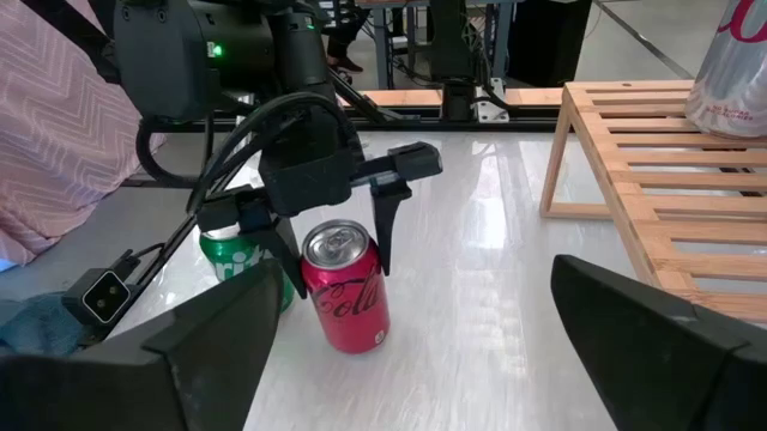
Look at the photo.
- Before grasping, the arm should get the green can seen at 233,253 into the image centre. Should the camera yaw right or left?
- left
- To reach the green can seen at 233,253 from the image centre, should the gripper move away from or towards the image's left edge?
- towards
